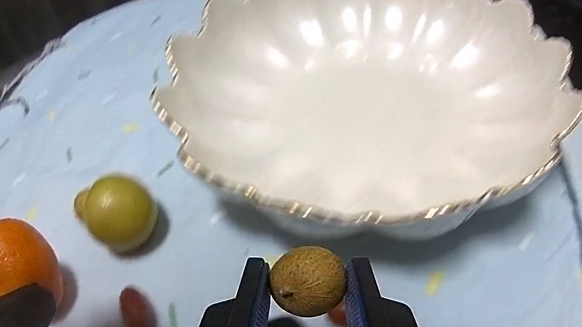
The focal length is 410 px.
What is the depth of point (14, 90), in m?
0.366
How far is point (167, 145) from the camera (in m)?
0.299
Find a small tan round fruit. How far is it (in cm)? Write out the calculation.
Position in the image: (308, 281)
Endpoints: (307, 246), (307, 317)
Size in pixels = 317 - 246 = 71 px
Real size ≈ 2.0 cm
Depth = focal length · real size / size in pixels = 410 · 2.0 / 71 = 11.5 cm
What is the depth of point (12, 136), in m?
0.319
